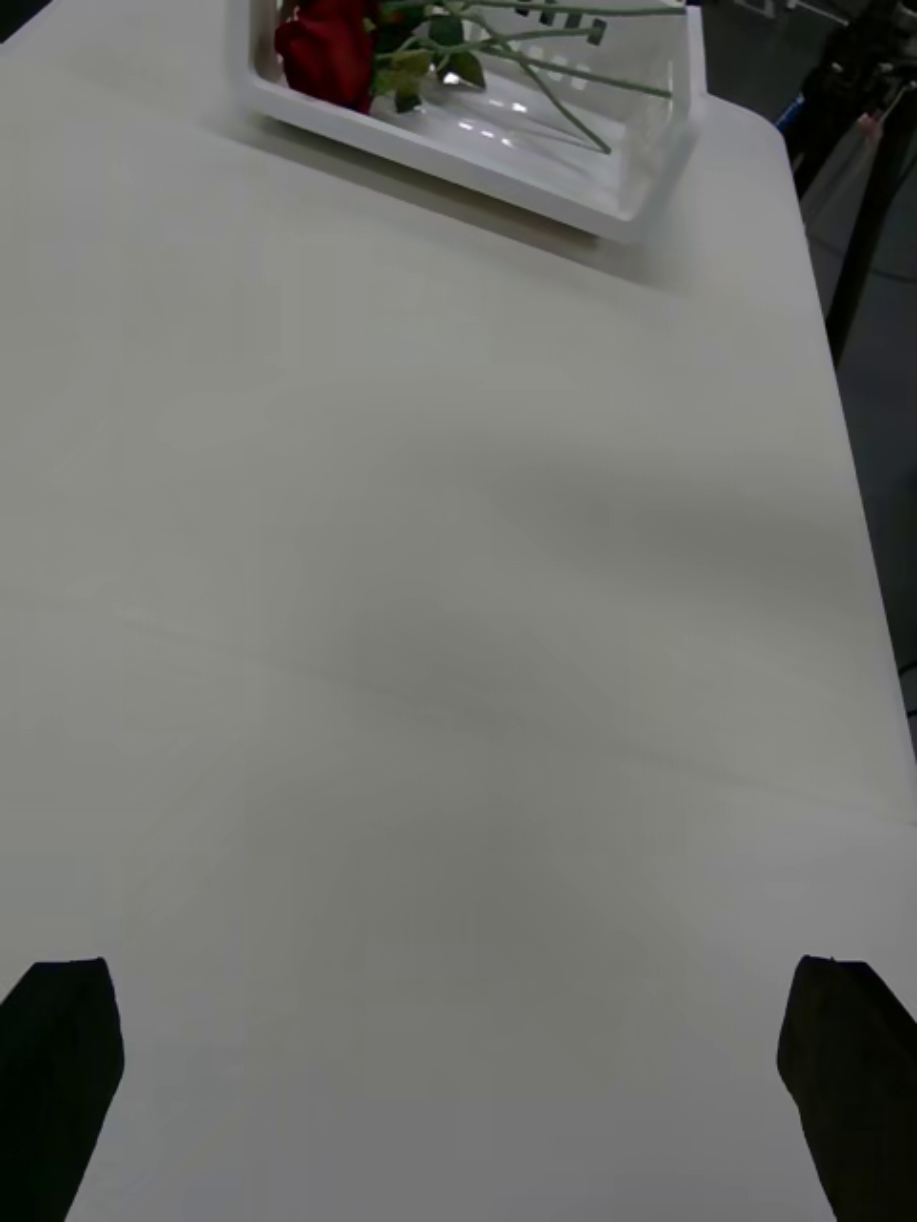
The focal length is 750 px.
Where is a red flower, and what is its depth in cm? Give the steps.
Position in the image: (319, 48)
Edge pixels: (279, 53), (370, 56)
Apparent span = √((370 - 279)² + (56 - 53)²) = 91 px
Actual span ≈ 7.2 cm
Depth = focal length · actual span / apparent span = 750 · 7.2 / 91 = 59.3 cm
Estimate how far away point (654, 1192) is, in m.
0.30
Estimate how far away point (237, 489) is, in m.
0.42
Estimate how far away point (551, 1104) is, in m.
0.31
